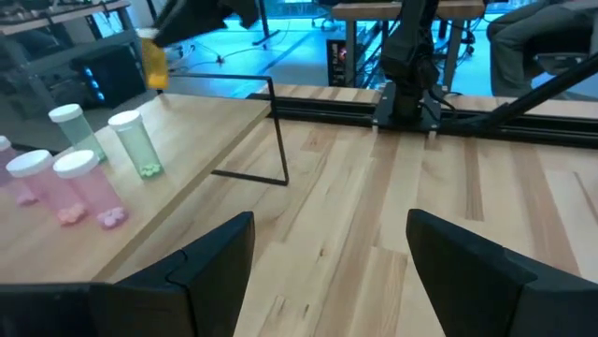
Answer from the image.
side shift to align with the pink bottle at column 78, row 168 (m) = left: 0.166
tool tip to the pink bottle at column 78, row 168 along axis (m) = 0.099
the white cap at column 35, row 160 z distance from camera (m) = 0.225
the white cap at column 35, row 160 lateral position vs fingertips (m) = left: 0.210
